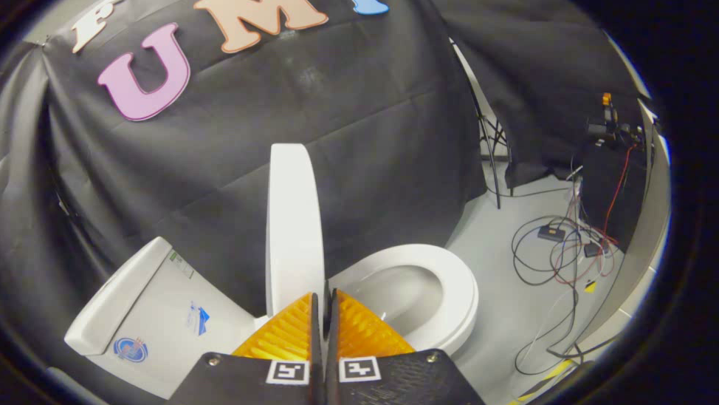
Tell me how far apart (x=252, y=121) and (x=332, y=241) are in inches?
19.63

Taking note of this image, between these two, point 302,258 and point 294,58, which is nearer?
point 302,258

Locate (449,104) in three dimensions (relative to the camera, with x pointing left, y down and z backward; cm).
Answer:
(-35.7, -42.3, -81.6)

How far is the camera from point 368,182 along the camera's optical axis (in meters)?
0.769

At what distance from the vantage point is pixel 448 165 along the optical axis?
34.81 inches

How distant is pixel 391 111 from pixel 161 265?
30.56 inches

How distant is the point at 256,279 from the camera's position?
72.2 cm

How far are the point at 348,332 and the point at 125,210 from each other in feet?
2.622

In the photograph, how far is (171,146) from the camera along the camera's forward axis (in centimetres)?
51.5

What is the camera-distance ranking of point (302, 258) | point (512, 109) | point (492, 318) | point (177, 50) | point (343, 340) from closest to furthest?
point (343, 340) → point (302, 258) → point (177, 50) → point (492, 318) → point (512, 109)

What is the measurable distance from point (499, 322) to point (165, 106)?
49.55 inches

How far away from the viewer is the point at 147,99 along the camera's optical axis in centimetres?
43.3

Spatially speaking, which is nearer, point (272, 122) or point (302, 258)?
point (302, 258)

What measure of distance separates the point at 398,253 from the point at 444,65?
2.700 ft

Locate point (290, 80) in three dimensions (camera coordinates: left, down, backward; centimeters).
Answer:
(18.8, -41.3, -60.4)

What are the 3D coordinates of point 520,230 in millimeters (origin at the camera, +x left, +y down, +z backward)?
(-709, 136, -877)

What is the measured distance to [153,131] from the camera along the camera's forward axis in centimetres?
47.7

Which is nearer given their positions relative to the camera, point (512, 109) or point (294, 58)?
point (294, 58)

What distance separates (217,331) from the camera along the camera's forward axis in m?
0.323

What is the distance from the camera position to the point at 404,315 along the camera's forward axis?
1.515 feet

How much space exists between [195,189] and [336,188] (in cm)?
42.7

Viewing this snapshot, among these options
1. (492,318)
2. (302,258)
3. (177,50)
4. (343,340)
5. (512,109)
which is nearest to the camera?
(343,340)

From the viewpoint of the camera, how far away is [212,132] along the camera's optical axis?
0.559m
